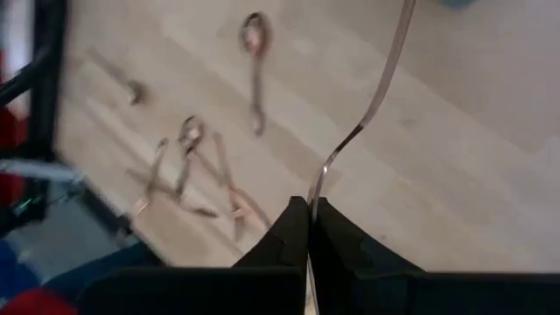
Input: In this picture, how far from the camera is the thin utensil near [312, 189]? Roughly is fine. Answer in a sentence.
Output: The distance from the camera to the thin utensil near [312, 189] is 400 millimetres.
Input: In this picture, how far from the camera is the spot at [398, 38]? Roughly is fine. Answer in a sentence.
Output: The distance from the camera to the spot at [398, 38] is 300 millimetres.
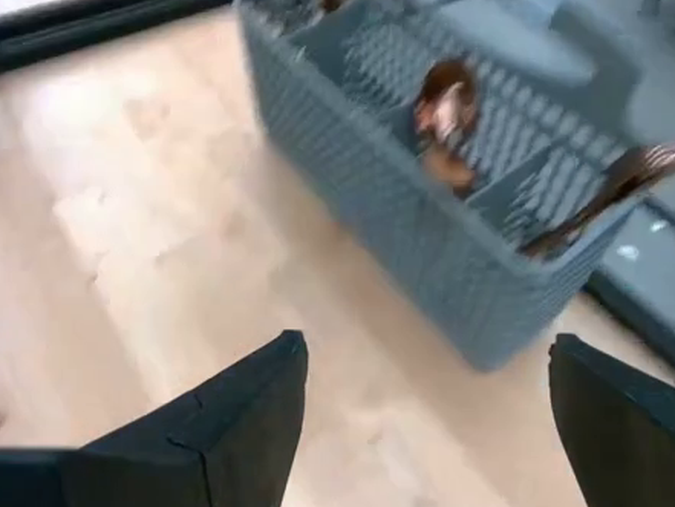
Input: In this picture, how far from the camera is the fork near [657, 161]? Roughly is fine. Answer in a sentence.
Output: The distance from the camera to the fork near [657, 161] is 233 millimetres.
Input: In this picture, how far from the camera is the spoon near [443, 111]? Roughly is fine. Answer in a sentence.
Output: The distance from the camera to the spoon near [443, 111] is 325 millimetres.
